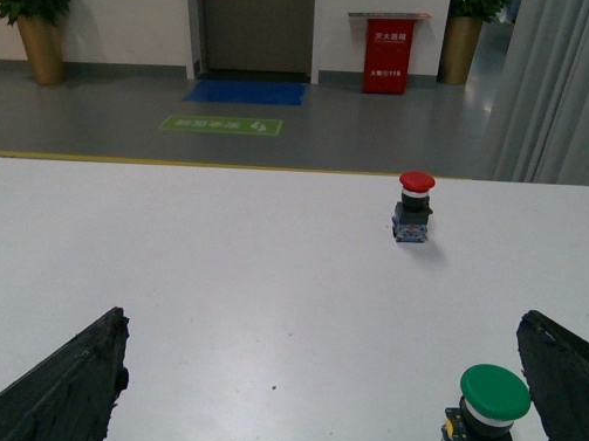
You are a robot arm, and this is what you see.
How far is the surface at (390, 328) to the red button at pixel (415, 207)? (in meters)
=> 0.150 m.
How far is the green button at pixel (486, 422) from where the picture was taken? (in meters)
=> 0.258 m.
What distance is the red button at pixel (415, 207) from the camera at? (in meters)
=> 0.506 m.
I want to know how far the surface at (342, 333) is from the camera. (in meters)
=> 0.406 m.
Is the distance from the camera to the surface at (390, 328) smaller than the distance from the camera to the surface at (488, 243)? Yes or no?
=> Yes.
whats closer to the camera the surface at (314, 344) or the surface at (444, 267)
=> The surface at (314, 344).
